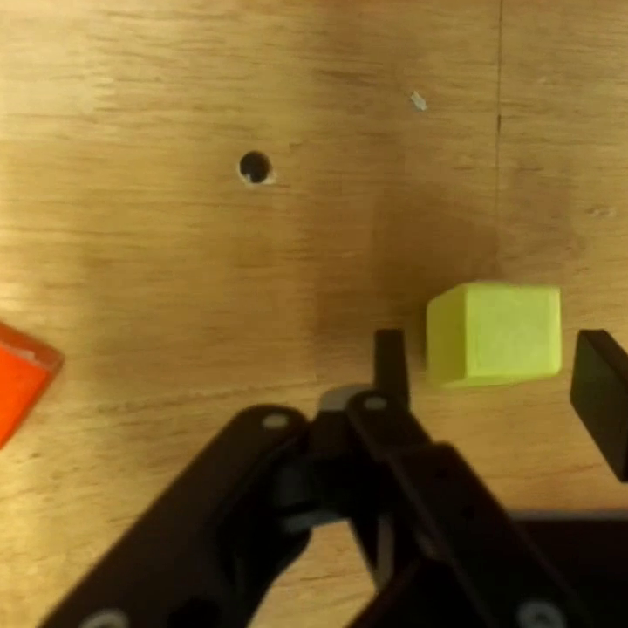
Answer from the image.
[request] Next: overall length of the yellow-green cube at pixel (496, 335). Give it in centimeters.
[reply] about 4.3 centimeters
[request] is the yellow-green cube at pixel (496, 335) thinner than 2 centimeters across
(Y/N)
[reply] N
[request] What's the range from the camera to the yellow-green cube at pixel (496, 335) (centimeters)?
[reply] about 18.8 centimeters
